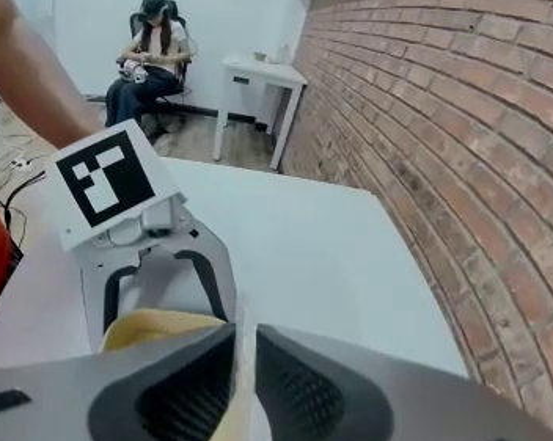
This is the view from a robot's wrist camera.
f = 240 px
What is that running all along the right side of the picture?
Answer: A brick wall
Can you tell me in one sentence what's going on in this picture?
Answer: Two grippers, one with a black-and-white marker on it, meet around something yellow at a white table, while someone in a cap sits in a chair in the background.
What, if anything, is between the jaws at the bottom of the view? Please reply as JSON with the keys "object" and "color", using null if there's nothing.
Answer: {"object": "thin, flexible-looking item", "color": "yellow"}
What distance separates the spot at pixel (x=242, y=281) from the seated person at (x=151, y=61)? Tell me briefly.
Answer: It's about 2.09 m.
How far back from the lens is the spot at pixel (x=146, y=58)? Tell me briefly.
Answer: The spot at pixel (x=146, y=58) sits about 1.51 m away.
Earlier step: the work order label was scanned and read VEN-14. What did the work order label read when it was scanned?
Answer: VEN-14
